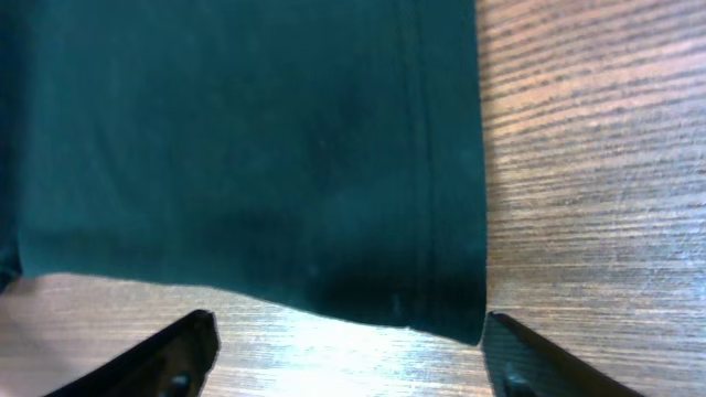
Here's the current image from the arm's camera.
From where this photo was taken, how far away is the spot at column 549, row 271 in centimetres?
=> 10.3 cm
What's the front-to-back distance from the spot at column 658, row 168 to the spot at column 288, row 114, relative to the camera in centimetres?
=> 2.9 cm
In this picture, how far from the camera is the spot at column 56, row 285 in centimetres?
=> 20.3 cm
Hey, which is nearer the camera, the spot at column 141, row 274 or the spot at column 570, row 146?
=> the spot at column 570, row 146
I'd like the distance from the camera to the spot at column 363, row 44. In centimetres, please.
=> 10.1 cm
